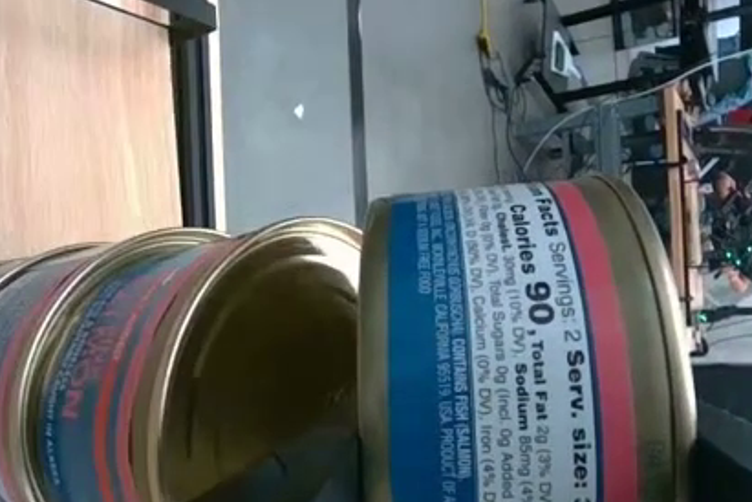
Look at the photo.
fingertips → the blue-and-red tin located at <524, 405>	3.1 centimeters
